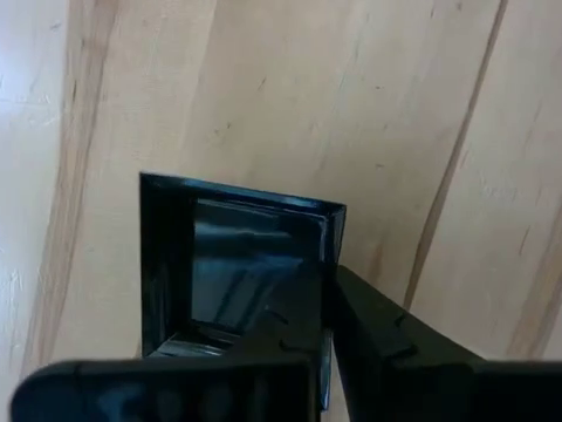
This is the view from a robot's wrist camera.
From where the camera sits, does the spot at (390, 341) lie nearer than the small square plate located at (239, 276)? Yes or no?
Yes
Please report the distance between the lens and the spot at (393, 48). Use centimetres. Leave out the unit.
11.5
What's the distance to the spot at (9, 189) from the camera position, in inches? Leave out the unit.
5.6
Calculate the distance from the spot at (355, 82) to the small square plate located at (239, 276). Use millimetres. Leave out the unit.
71
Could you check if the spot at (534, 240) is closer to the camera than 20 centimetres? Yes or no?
Yes
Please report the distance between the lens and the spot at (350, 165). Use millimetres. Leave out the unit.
120
